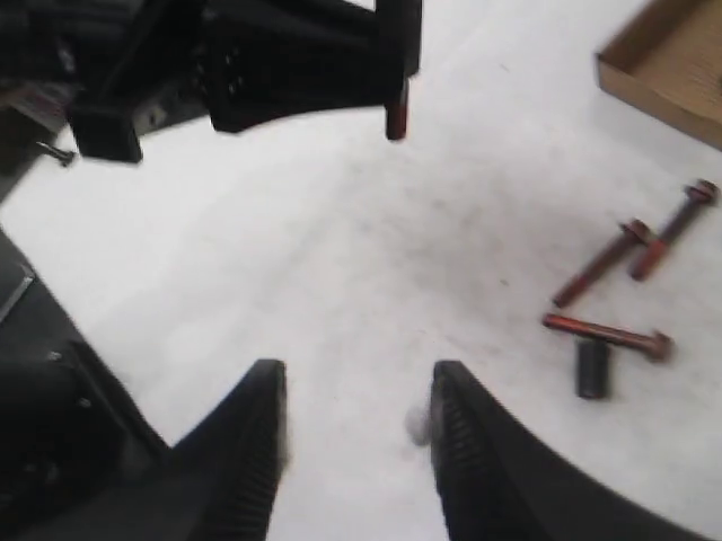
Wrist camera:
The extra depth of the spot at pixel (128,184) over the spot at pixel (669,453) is 29.4 centimetres.
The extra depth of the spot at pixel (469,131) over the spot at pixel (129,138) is 27.9 centimetres.
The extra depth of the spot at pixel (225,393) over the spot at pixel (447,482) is 34.2 centimetres.
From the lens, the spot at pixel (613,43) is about 39.0 centimetres away.
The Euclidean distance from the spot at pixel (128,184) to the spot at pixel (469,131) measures 37.7 centimetres.
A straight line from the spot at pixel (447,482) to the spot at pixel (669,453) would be 26.8 centimetres long.
